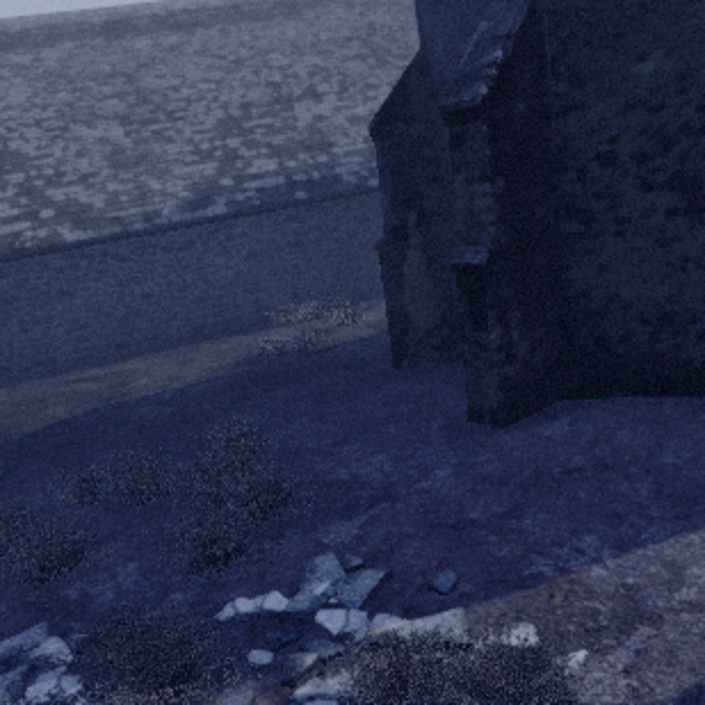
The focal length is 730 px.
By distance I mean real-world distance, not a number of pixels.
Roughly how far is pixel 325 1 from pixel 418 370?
1676cm

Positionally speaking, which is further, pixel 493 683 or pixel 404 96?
pixel 404 96

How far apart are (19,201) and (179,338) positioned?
501 centimetres

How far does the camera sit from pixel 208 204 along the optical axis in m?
19.1

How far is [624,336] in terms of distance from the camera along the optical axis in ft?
31.7

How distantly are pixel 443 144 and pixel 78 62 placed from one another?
14817 mm

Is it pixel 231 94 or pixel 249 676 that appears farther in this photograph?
pixel 231 94

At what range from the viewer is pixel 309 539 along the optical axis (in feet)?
24.8

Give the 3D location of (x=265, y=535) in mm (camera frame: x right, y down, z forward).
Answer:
(-939, 2012, 7838)

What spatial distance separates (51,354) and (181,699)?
14687 mm

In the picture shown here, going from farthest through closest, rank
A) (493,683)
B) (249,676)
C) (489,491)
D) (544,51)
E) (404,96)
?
(404,96) > (544,51) > (489,491) > (249,676) > (493,683)

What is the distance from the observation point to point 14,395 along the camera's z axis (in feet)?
53.4

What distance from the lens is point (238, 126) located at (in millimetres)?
20864

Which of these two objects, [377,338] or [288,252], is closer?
[377,338]

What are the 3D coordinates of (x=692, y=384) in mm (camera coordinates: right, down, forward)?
(4482, 449, 9488)

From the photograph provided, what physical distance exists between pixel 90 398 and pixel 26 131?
9.18 m

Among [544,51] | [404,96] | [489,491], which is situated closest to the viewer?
[489,491]

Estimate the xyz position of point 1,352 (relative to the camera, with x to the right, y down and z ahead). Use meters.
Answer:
(-8.58, 0.08, 18.18)

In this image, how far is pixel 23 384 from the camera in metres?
17.2

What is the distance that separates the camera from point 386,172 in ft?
40.0

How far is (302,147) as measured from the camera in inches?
807

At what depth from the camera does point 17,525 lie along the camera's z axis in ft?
28.8

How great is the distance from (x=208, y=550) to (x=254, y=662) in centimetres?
177
